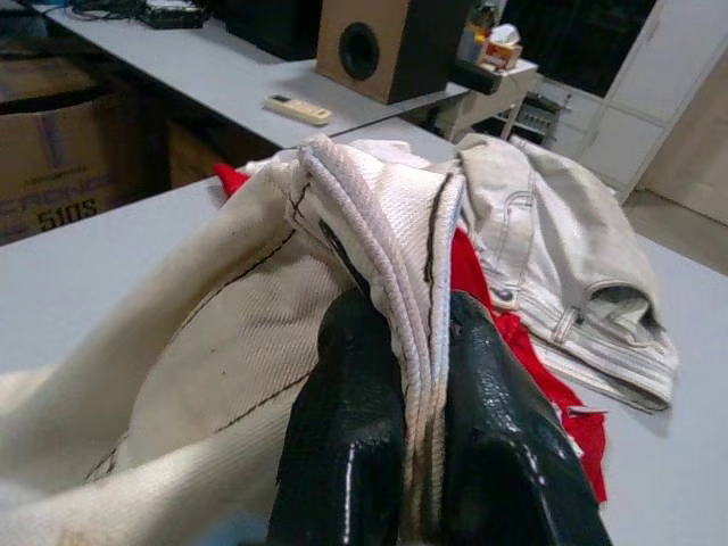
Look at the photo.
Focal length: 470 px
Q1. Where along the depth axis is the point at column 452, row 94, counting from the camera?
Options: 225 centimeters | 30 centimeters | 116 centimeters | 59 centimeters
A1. 116 centimeters

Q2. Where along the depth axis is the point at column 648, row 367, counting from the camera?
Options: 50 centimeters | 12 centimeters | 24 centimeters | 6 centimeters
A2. 50 centimeters

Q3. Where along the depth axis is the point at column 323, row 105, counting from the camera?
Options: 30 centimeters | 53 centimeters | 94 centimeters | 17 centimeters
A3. 94 centimeters

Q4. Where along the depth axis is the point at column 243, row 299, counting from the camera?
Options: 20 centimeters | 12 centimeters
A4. 12 centimeters

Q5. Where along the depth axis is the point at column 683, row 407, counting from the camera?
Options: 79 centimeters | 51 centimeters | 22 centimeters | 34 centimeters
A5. 51 centimeters

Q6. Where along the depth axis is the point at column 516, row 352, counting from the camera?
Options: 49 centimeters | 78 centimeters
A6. 49 centimeters

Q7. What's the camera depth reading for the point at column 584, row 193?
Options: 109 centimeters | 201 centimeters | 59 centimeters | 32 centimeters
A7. 59 centimeters

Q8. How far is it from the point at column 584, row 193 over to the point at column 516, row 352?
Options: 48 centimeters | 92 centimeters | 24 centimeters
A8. 24 centimeters

